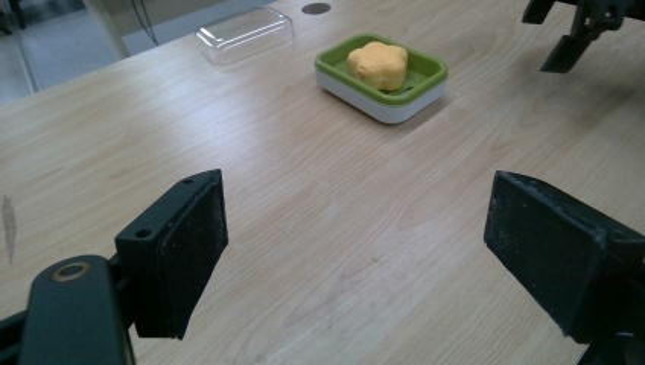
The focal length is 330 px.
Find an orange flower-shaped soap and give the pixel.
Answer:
(374, 64)

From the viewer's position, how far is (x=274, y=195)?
296 millimetres

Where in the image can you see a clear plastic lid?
(245, 31)

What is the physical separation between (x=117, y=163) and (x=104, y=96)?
0.155m

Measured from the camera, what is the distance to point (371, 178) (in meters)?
0.299

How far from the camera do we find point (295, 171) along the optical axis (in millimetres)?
315

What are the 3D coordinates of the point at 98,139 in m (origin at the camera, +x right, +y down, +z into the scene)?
(-0.257, -0.049, 0.377)

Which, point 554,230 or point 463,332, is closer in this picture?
point 554,230

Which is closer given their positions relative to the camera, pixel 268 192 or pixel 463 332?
pixel 463 332

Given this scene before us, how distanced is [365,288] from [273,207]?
10.6 centimetres

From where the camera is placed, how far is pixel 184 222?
74 mm

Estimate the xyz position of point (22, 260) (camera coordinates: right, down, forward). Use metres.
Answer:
(-0.250, 0.066, 0.274)

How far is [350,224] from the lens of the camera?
268mm

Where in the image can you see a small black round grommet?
(317,8)

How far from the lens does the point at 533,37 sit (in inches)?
17.30

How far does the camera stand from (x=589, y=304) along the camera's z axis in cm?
6.7

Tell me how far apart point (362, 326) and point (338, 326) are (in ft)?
0.052

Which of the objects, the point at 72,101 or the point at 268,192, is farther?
the point at 72,101

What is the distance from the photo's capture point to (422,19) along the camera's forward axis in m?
0.506

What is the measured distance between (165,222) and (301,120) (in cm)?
30.5
